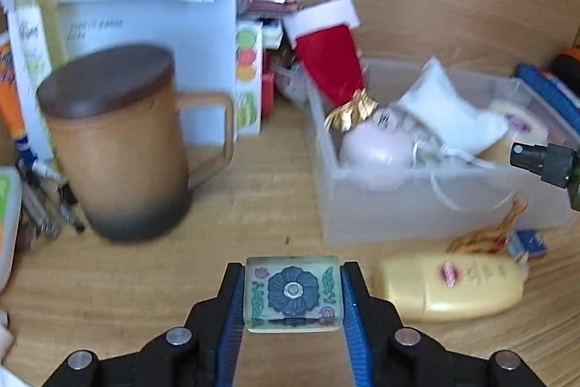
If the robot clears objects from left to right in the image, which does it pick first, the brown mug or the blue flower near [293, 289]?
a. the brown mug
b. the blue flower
a.
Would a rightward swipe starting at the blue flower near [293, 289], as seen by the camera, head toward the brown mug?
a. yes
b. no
b.
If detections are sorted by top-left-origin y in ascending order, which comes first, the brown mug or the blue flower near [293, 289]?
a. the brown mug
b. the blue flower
a.
